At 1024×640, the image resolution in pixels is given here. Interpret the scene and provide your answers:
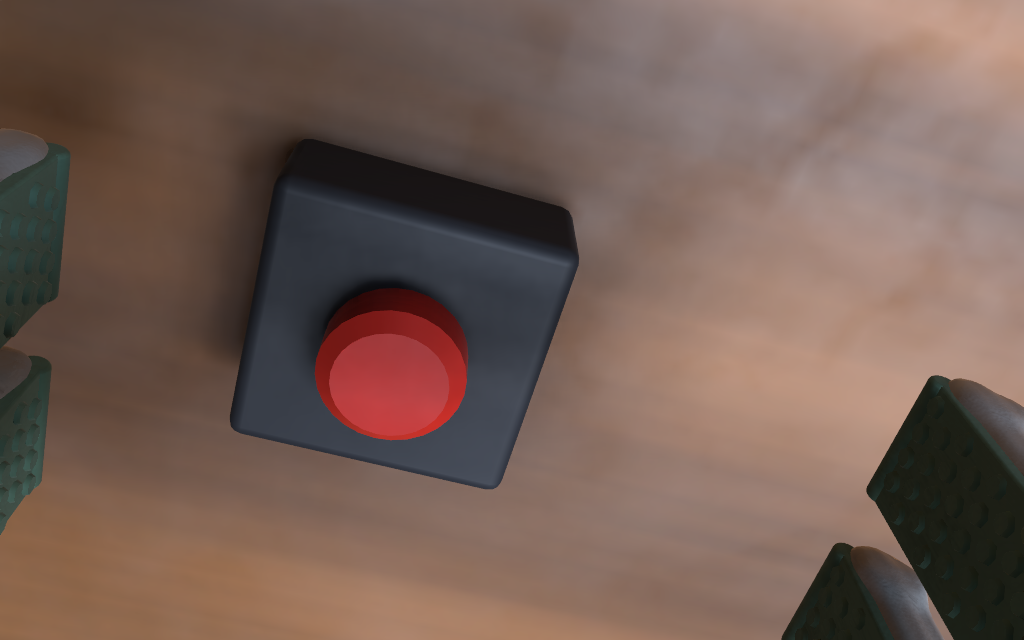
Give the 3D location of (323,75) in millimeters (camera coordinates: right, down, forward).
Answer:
(-37, -48, 191)

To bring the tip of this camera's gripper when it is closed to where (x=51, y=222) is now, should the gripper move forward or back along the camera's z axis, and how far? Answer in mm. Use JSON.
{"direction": "back", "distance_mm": 20}

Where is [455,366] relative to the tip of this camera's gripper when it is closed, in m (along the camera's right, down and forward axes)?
(-0.005, -0.006, 0.044)

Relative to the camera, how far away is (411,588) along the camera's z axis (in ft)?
0.83

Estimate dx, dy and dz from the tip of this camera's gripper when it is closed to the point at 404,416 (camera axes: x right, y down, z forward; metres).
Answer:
(-0.015, 0.003, 0.047)

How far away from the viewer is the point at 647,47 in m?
0.19

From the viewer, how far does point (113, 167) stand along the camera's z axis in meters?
0.20

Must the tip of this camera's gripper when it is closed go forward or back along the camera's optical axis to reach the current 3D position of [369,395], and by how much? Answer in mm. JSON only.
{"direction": "forward", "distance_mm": 45}

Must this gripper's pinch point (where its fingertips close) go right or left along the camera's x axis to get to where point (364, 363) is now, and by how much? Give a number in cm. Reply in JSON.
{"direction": "left", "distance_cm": 2.2}

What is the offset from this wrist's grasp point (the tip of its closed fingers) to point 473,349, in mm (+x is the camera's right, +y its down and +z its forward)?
(-3, -9, 55)

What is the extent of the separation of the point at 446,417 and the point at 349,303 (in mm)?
28

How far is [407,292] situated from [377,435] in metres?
0.03

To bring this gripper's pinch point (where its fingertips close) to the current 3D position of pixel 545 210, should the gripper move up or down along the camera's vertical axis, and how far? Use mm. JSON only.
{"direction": "up", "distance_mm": 37}

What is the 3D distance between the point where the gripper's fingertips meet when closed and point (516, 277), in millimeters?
54

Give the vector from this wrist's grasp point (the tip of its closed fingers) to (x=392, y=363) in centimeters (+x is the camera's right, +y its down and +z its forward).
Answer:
(-1.7, -0.7, 4.2)

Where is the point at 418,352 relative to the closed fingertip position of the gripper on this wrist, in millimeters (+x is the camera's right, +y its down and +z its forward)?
(-12, -9, 41)

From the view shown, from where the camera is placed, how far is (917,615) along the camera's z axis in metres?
0.13

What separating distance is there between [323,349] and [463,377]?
26 millimetres

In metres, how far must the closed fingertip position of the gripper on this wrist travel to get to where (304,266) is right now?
0.06

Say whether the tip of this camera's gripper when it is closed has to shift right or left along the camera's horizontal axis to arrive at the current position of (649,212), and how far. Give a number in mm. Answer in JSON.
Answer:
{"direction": "right", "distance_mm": 34}
